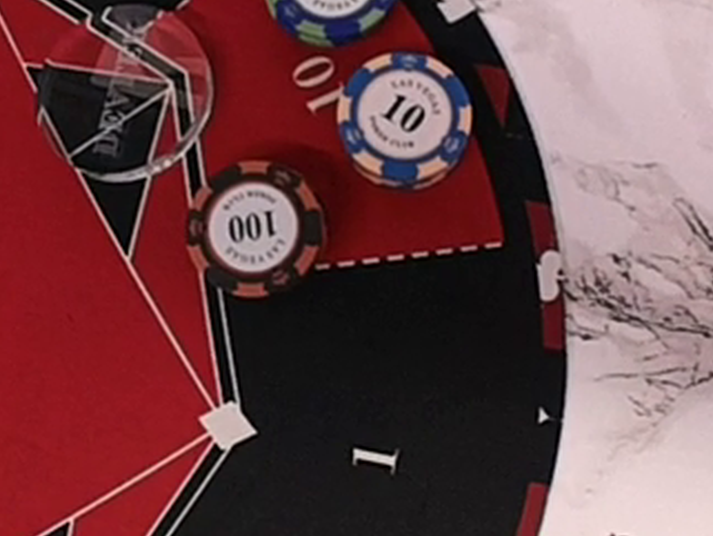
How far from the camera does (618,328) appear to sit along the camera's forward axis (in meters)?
0.233

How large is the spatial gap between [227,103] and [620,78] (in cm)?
13.2

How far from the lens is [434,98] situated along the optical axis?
0.224m

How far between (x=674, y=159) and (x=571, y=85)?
4.2 cm

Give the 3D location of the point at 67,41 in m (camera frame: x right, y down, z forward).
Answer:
(-0.099, -0.077, 0.242)

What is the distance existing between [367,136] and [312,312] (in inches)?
2.19

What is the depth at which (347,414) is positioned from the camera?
9.01 inches

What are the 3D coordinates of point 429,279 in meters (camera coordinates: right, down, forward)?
(0.022, 0.003, 0.234)

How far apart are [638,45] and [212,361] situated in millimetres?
177

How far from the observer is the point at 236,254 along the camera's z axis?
0.219m

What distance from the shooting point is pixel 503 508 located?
0.733 ft

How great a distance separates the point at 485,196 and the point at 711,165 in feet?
0.265

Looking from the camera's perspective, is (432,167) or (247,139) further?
(247,139)

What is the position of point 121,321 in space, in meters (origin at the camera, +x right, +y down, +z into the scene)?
(-0.074, 0.017, 0.235)

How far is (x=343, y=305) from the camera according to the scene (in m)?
0.234

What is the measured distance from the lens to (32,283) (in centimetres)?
23.7

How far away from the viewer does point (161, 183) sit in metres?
0.241

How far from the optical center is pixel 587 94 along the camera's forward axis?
0.244 meters

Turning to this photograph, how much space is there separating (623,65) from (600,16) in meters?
0.019
